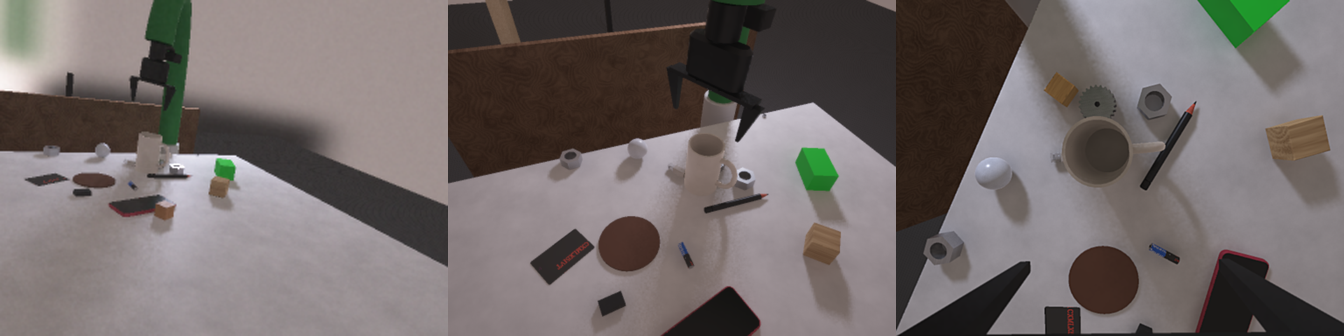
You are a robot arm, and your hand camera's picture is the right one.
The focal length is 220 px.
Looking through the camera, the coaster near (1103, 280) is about 32.4 centimetres away.
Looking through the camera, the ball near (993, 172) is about 27.8 centimetres away.
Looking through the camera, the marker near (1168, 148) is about 29.5 centimetres away.
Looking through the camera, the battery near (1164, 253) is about 31.0 centimetres away.
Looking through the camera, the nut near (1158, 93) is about 28.5 centimetres away.
